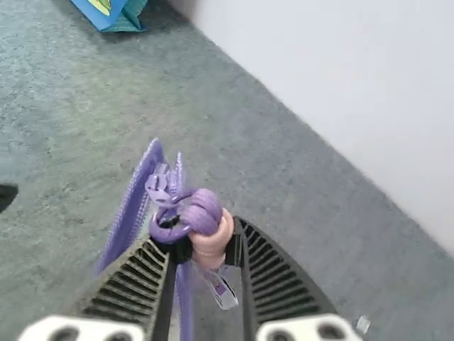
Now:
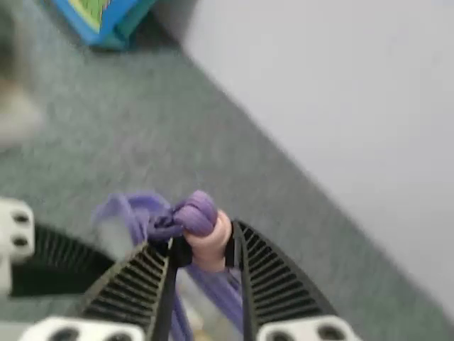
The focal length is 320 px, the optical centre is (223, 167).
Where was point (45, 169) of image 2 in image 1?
[69, 160]
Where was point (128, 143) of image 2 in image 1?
[148, 128]
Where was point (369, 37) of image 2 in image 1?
out of view
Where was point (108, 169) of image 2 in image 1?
[130, 155]
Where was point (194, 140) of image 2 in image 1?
[214, 117]
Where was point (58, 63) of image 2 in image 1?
[72, 55]
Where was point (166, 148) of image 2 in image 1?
[186, 128]
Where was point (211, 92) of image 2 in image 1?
[227, 67]
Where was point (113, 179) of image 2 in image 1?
[136, 164]
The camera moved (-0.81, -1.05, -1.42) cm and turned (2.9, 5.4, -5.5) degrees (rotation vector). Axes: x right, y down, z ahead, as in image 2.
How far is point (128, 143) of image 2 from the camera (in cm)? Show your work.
In image 1: (148, 128)
Lens distortion: small
Corrected for the turn = (148, 128) rotated by (-2.9, -5.4, 5.5) degrees = (119, 135)
Parallax in x = 119 - 128 = -9 px, too small to triangulate
Depth ≈ 44.6 cm
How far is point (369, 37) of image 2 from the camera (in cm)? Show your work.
In image 1: out of view, so can't triangulate
Depth ≈ 39.4 cm
